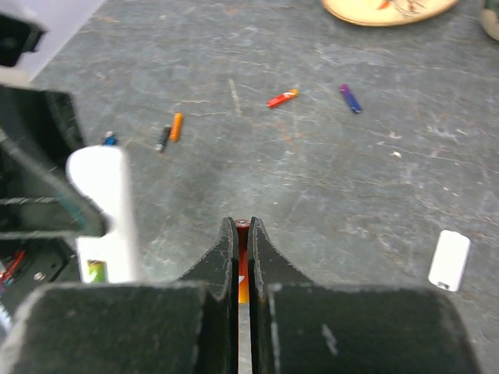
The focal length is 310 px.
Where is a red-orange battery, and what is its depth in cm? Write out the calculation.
Location: (291, 93)
Opposite edges: (268, 105), (297, 91)
Apparent size = √((297 − 268)² + (105 − 91)²) = 32 px
True size ≈ 4.3 cm
Depth = focal length × true size ÷ apparent size = 310 × 4.3 ÷ 32 = 41.7 cm
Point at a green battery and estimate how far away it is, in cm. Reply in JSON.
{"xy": [97, 269], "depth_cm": 20.3}
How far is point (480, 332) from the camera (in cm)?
28.9
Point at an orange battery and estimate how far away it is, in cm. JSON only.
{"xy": [177, 120], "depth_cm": 44.3}
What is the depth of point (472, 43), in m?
0.383
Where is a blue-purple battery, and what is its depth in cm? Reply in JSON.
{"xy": [345, 91], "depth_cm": 39.3}
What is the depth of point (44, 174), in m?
0.189
